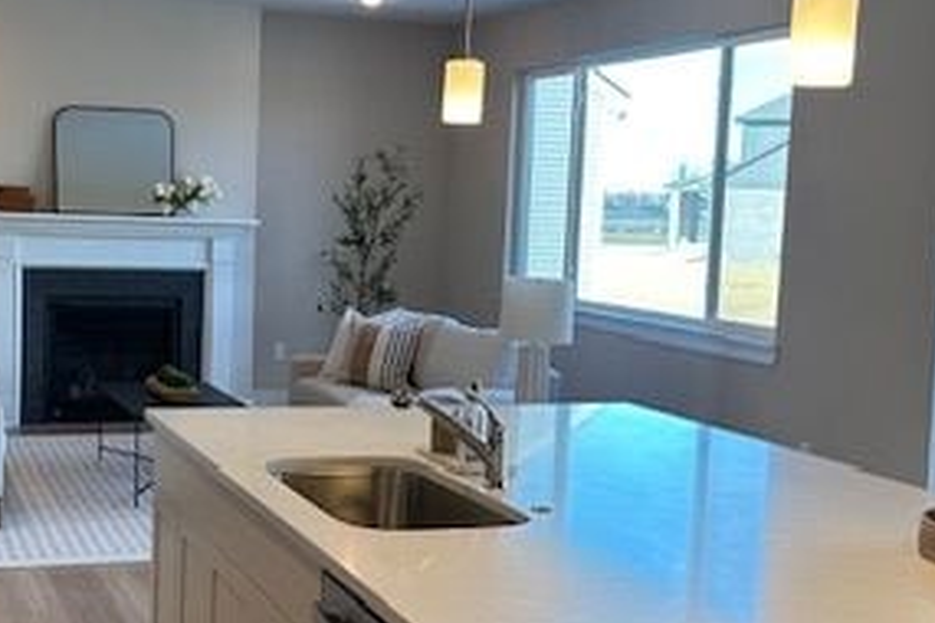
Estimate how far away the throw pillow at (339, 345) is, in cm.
747.3
